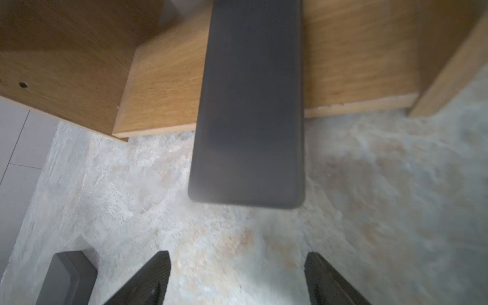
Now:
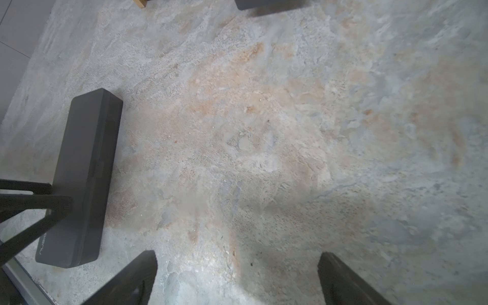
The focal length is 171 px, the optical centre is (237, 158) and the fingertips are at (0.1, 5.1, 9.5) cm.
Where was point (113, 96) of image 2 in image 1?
[87, 263]
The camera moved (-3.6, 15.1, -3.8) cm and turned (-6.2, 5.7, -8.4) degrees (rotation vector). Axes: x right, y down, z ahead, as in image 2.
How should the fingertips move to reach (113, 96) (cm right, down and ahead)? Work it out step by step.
Match in image 1: (87, 263)
Lens distortion: small
With the camera's turn undone = (87, 263) rotated by (6.2, -5.7, 8.4) degrees = (50, 223)
Shift in y = 223 - 96 = 127 px
Pixels from centre = 223 - 158 = 65 px
Depth = (focal length * move down - pixels from centre * move ahead) / shift = (171 * 15.1 - 65 * (-3.8)) / 127 = (2582.1 - (-247)) / 127 = 2829.1 / 127 = 22.3 cm
Right of the camera ≈ -16.2 cm
Down from the camera ≈ -7.6 cm
Offset = (right, down, depth) - fingertips = (-16.2, -7.6, 22.3) - (0.1, 5.1, 9.5) = (-16.3, -12.7, 12.8) cm
Between the fingers? no
